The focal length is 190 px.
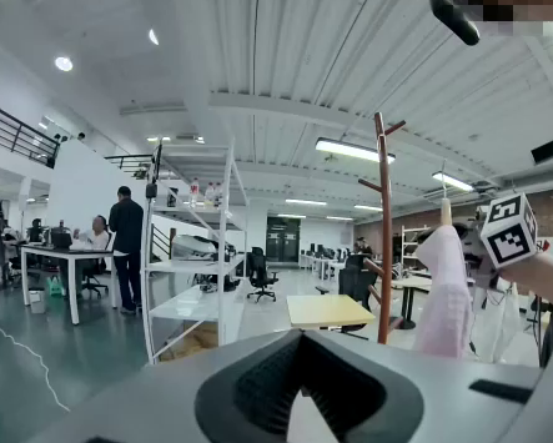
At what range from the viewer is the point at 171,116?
292.6 cm

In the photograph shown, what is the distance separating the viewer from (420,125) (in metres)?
1.975

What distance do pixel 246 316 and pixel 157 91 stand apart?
3727mm

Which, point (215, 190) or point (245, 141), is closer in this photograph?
point (215, 190)

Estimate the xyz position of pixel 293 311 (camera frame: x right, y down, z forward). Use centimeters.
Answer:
(13.3, 74.9, 145.8)

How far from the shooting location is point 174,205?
1430 mm

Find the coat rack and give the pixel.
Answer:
[385,223]

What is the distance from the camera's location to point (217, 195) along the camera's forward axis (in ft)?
4.540

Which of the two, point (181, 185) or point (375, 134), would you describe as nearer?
point (375, 134)

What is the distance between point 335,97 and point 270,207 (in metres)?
3.454

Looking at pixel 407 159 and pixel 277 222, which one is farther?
pixel 277 222

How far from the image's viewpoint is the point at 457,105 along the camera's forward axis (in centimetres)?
142.0

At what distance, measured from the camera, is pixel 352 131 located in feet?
7.205

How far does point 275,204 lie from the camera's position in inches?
196.54

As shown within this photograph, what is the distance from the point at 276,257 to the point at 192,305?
3.629 meters

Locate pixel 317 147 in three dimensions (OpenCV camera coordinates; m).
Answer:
(0.511, -0.960, 2.339)

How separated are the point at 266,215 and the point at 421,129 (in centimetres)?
393.1

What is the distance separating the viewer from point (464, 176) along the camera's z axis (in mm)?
2766

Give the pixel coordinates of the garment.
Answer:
[450, 295]
